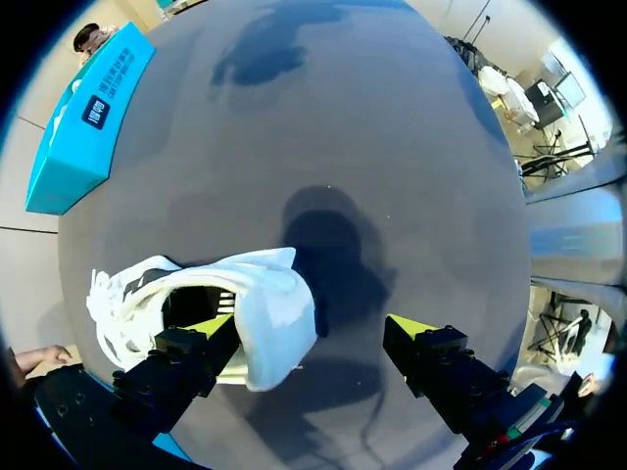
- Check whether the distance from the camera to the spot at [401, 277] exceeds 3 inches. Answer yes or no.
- yes
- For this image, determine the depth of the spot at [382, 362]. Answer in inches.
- 7.1 inches
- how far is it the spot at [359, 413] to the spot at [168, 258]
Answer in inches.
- 11.4 inches
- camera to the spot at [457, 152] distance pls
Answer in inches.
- 7.4 inches
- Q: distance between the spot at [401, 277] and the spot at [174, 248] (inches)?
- 9.4 inches
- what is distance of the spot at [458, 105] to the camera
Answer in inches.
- 7.5 inches
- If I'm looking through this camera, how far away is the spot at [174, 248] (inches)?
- 7.6 inches
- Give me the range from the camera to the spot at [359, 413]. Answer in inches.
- 7.0 inches
